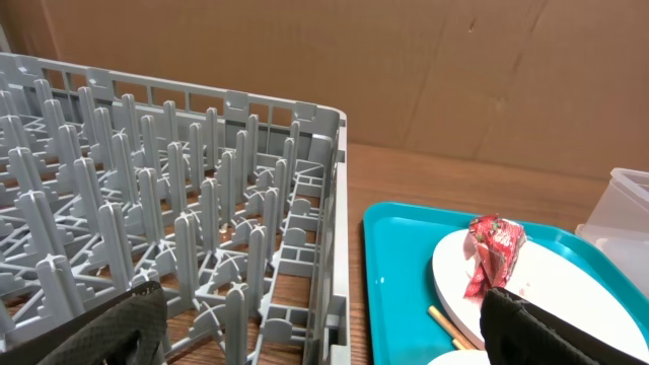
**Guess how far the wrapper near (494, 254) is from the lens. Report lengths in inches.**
around 12.9 inches

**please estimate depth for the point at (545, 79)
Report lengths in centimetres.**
around 55.1 centimetres

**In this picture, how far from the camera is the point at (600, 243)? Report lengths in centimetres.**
around 42.8 centimetres

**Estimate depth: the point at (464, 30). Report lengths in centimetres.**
around 51.3 centimetres

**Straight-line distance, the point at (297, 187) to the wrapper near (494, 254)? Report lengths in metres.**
around 0.235 metres

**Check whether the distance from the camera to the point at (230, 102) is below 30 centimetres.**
no

